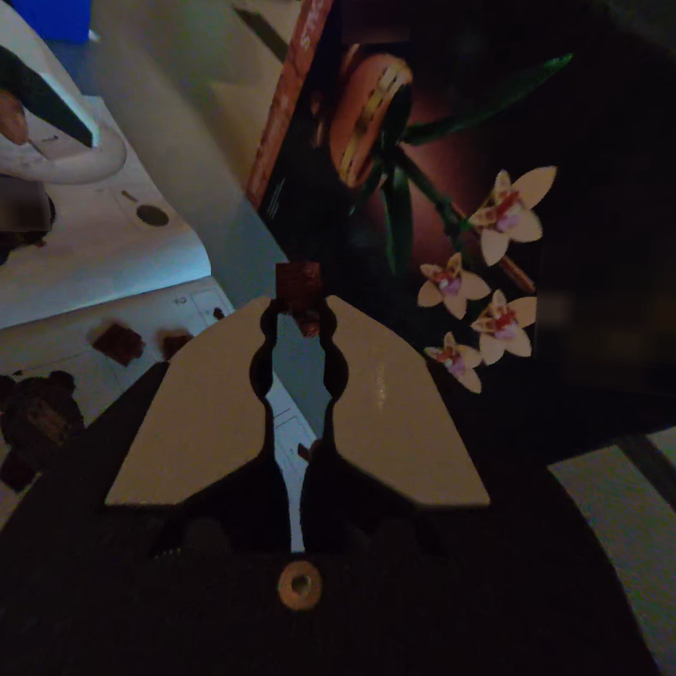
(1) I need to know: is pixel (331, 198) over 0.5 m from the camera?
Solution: nope
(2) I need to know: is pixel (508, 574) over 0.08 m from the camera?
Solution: nope
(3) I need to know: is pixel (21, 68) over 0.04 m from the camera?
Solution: yep
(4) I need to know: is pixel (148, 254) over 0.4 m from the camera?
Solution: nope
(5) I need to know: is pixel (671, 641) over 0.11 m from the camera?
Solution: yep
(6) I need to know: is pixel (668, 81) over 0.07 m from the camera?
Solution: yep
